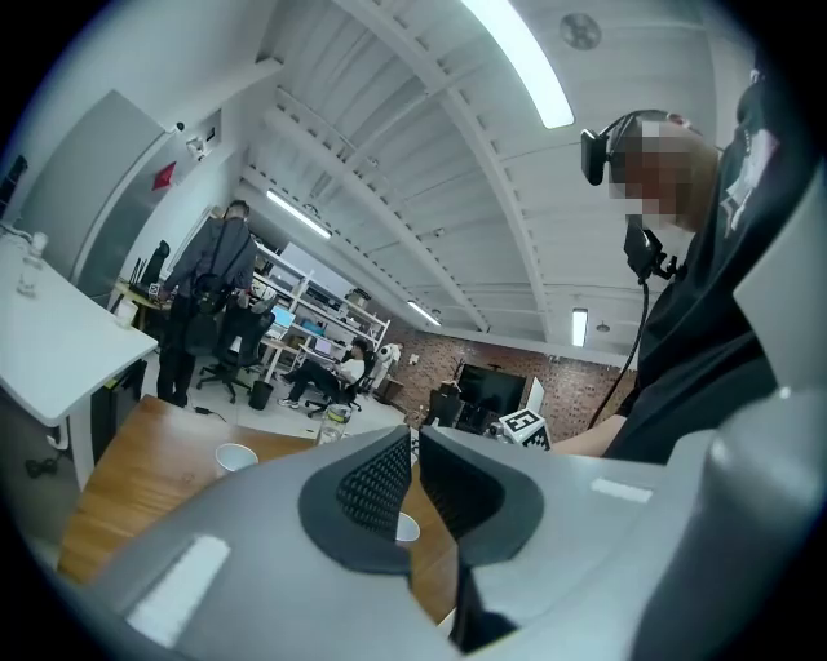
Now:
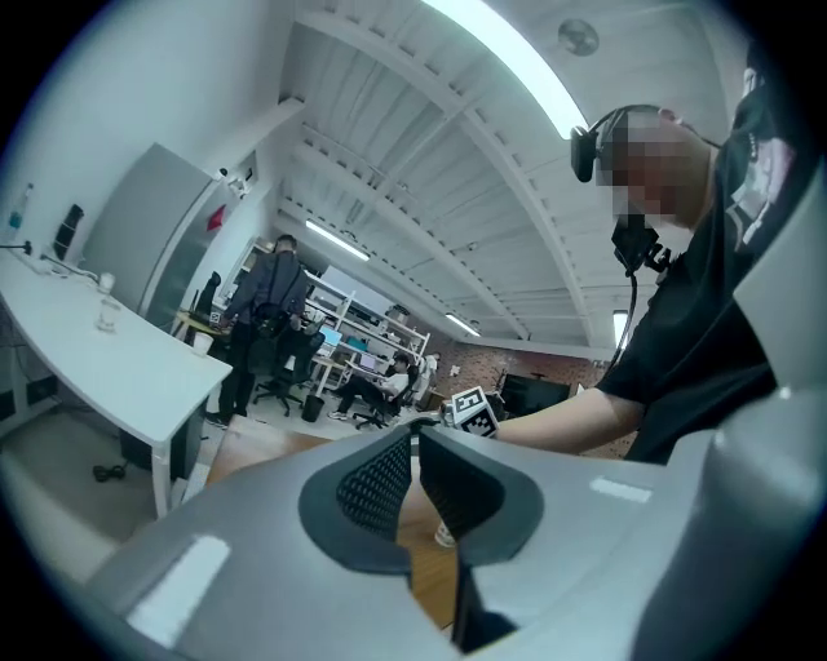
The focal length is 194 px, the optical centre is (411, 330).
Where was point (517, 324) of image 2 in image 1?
[478, 316]
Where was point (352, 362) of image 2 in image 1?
[306, 346]
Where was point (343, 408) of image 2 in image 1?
[294, 395]
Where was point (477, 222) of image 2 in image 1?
[446, 208]
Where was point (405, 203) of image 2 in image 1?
[373, 180]
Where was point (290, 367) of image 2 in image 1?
[235, 348]
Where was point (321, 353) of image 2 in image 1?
[271, 334]
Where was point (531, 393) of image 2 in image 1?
[487, 383]
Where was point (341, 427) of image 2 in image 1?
[293, 416]
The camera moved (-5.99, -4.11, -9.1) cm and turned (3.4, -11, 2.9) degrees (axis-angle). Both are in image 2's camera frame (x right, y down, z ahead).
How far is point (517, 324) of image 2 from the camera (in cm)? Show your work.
Same point in image 1: (478, 316)
Lens distortion: small
With the camera's turn undone = (478, 316) rotated by (-3.4, 11, -2.9) degrees = (522, 322)
Parallax in x = 522 - 517 = 5 px, too small to triangulate
Depth ≈ 388.4 cm
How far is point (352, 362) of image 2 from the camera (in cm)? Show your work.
Same point in image 1: (306, 346)
Lens distortion: small
With the camera's turn undone = (306, 346) rotated by (-3.4, 11, -2.9) degrees = (351, 360)
Parallax in y = 360 - 362 = -2 px, too small to triangulate
Depth ≈ 334.6 cm
